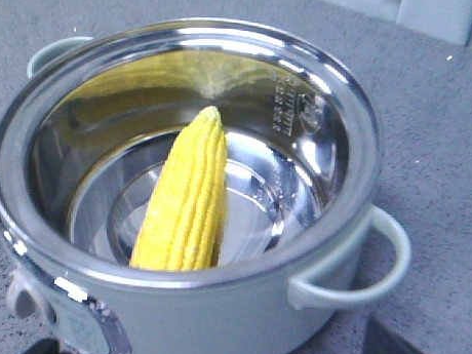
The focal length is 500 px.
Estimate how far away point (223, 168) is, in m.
0.365
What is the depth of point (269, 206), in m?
0.391
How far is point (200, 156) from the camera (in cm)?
36.0
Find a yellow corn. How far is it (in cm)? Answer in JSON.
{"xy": [179, 238], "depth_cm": 31.1}
